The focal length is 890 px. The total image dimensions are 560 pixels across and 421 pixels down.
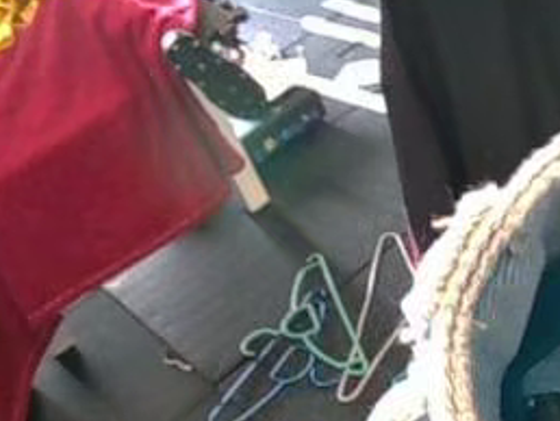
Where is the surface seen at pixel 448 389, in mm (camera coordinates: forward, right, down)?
(77, 15, 16)

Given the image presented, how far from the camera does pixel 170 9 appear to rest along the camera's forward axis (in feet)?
4.437

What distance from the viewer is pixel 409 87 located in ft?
1.876

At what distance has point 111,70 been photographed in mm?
1306

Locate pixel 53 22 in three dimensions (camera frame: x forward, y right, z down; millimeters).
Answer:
(1345, -306, -255)

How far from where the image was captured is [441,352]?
0.079 metres

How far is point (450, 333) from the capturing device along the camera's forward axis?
0.079 meters

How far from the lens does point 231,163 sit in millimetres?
1347

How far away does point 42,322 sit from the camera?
1273mm

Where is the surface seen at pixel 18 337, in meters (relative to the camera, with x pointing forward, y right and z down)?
(1.284, -0.353, 0.178)

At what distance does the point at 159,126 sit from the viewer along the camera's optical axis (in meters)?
1.300

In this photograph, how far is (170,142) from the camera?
130.9 cm
